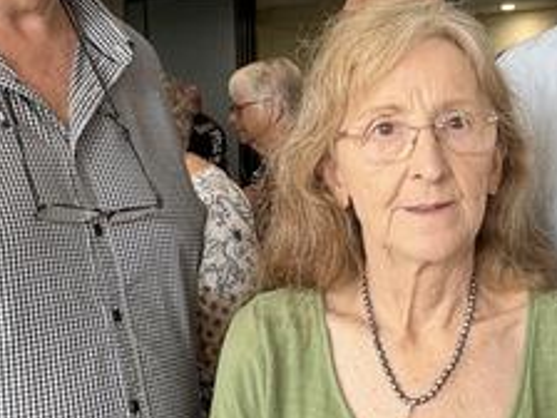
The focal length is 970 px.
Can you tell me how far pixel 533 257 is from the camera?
1357 mm

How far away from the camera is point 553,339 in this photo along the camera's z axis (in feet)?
4.05

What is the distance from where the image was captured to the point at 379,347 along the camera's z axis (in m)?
1.29

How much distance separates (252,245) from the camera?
1.73 m

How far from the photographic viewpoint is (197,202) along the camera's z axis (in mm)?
1432

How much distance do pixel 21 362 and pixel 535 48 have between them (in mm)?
924

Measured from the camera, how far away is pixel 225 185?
2052mm

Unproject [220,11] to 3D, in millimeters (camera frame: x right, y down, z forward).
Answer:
(-653, -2224, 10734)

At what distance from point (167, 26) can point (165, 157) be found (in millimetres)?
9861

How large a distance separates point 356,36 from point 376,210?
23 centimetres

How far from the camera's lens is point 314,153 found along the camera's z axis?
1323mm

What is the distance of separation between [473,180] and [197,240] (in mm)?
410

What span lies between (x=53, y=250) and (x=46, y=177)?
9cm

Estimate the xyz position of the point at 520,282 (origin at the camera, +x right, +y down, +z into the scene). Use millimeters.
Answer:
(330, 98, 1319)

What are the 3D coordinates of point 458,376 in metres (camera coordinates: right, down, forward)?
(0.23, 0.21, 1.26)

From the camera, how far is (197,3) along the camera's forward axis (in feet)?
35.5

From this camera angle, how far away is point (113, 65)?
53.7 inches

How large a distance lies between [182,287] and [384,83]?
387 mm
